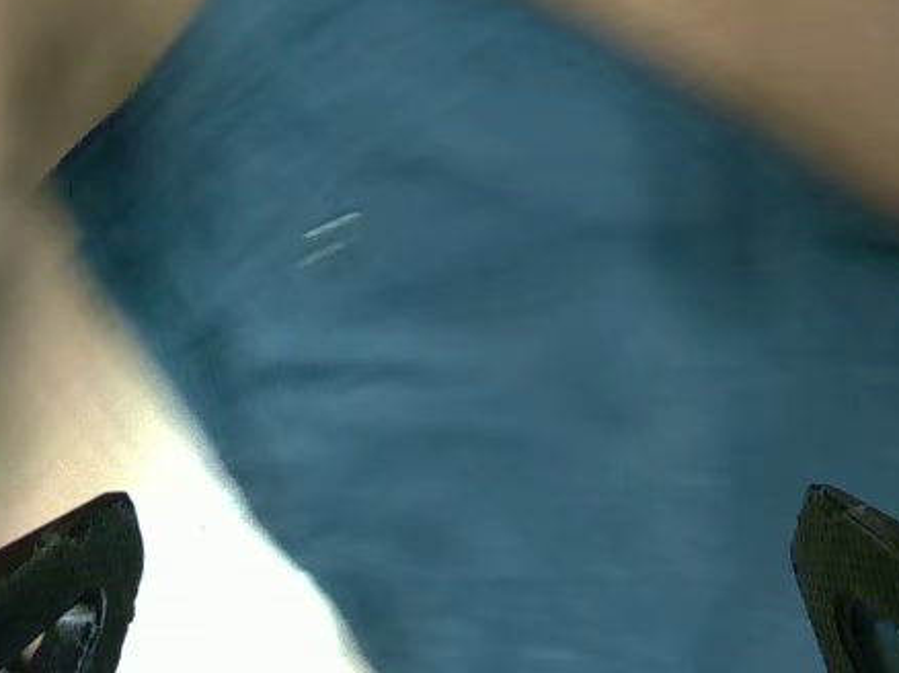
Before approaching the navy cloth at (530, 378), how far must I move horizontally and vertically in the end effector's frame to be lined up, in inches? 1.1 inches to the right, then 3.1 inches down.
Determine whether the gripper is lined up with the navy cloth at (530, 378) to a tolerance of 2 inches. nope
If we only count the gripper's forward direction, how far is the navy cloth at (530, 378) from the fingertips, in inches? Approximately 6.9 inches.
